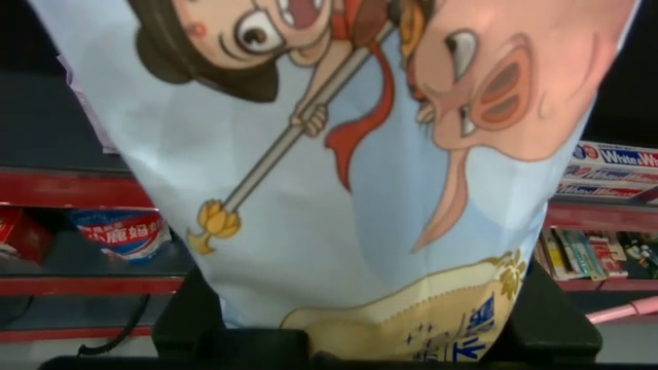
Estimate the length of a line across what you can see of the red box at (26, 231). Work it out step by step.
Actual span ~ 8.8 cm
Edges: (26, 214), (26, 259)
Span in the image = 259 - 214 = 45 px
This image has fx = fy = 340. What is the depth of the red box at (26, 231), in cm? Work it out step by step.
Depth = focal length * actual span / span in the image = 340 * 8.8 / 45 = 66.5 cm
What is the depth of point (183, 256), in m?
0.743
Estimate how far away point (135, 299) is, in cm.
102.3
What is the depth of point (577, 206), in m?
0.494
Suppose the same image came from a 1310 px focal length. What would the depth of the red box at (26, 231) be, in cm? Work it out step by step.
Depth = focal length * actual span / span in the image = 1310 * 8.8 / 45 = 256.2 cm
